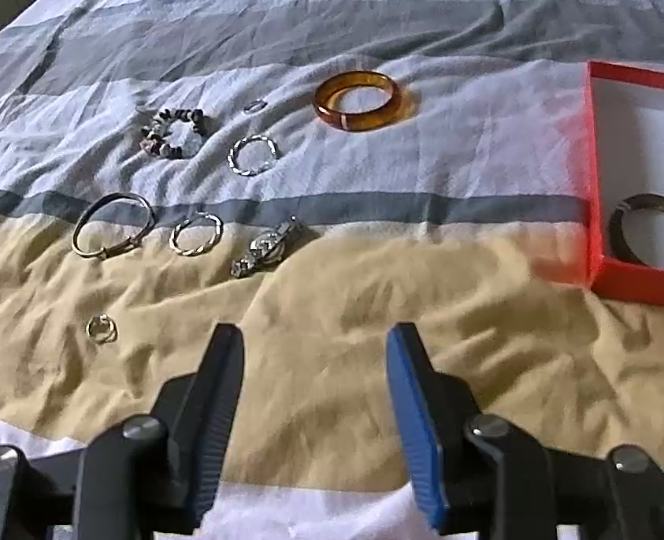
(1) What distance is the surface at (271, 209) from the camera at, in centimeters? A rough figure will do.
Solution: 34cm.
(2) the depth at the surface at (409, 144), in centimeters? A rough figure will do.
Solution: 35cm.
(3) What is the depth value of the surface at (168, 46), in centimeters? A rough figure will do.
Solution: 52cm.
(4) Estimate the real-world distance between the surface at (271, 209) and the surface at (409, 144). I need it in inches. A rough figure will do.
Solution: 5in.
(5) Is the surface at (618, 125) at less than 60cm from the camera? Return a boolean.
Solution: True
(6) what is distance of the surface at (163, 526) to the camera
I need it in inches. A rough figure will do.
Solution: 3in.
